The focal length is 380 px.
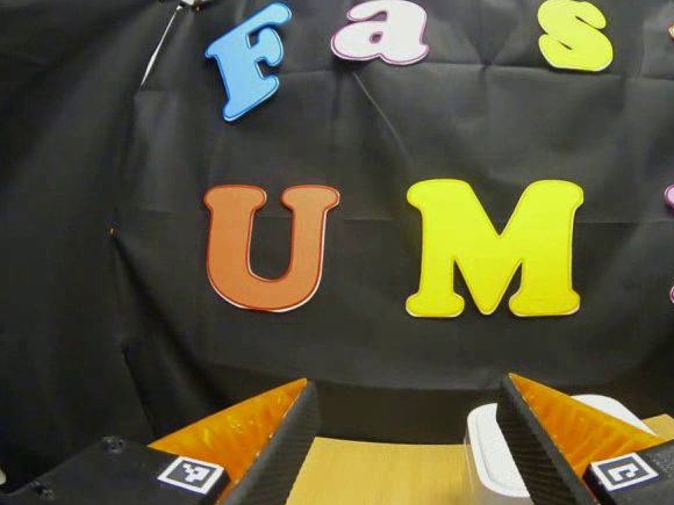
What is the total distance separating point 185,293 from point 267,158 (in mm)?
363

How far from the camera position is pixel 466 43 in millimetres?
648

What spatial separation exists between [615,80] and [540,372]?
73.2cm

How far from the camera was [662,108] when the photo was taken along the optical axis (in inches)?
20.21

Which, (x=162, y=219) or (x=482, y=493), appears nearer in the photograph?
(x=482, y=493)

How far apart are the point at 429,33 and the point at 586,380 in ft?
3.02

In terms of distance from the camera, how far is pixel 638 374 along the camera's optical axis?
1.759 feet

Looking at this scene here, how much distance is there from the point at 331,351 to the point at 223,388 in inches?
10.83

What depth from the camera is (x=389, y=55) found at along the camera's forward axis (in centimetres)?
68.9

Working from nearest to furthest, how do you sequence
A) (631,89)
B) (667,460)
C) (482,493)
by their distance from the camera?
(667,460)
(482,493)
(631,89)

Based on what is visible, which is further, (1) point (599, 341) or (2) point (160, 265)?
(2) point (160, 265)

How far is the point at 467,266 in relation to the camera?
0.63 meters

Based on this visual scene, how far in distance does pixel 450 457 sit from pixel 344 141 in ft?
2.40

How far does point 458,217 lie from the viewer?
0.64m

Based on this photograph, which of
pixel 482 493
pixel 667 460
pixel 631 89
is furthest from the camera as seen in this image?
pixel 631 89

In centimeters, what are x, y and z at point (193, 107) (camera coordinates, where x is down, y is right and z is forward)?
(-38.0, -36.3, 78.8)

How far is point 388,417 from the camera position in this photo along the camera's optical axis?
0.66 metres

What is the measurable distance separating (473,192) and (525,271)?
0.19 m

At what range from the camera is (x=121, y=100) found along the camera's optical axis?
73.1 centimetres

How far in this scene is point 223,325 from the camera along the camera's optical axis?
2.393ft

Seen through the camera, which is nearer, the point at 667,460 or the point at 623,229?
the point at 667,460

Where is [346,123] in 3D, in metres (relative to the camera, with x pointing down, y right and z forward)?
(-0.293, 0.012, 0.709)

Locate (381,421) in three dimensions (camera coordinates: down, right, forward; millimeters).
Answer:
(380, 71, 660)
